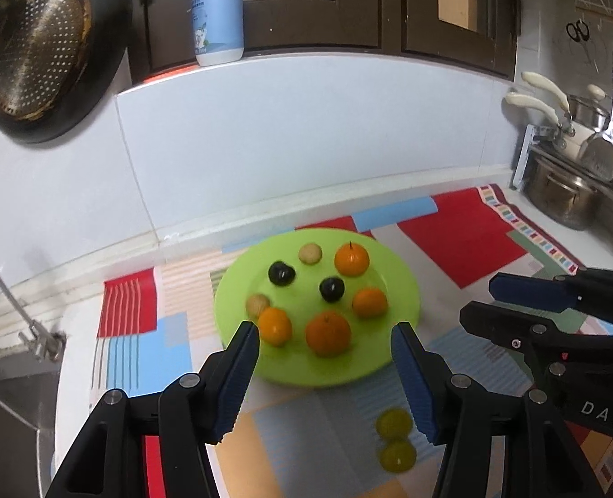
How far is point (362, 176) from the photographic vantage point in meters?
0.399

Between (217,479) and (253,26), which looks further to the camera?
(253,26)

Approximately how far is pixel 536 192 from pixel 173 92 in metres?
0.670

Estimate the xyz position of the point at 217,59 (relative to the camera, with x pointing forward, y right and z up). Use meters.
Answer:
(0.250, -0.104, 0.214)

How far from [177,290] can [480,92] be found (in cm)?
57.3

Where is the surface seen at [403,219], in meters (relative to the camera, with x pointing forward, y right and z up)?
(0.411, 0.150, 0.047)

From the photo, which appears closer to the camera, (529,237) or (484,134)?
(529,237)

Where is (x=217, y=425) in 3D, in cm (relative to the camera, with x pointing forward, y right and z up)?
(6.4, -2.6, -5.0)

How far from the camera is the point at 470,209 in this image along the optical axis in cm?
42.7

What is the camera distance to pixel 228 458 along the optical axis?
6.74 inches

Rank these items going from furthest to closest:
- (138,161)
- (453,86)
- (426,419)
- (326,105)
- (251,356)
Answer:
(453,86)
(326,105)
(138,161)
(251,356)
(426,419)

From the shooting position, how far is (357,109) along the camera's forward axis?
0.331m

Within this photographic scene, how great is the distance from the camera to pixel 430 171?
17.17 inches

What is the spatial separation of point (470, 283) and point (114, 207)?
462 mm

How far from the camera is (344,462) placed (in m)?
0.167

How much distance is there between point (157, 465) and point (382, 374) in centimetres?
22.3

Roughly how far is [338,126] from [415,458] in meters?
0.369

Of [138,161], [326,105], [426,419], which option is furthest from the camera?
[326,105]

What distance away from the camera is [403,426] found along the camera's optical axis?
168 millimetres

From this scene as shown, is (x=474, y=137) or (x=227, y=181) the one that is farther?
(x=474, y=137)

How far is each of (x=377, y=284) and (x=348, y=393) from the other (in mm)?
132

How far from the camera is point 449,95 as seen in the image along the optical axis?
1.157 ft

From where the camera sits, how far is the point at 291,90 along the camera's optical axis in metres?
0.291
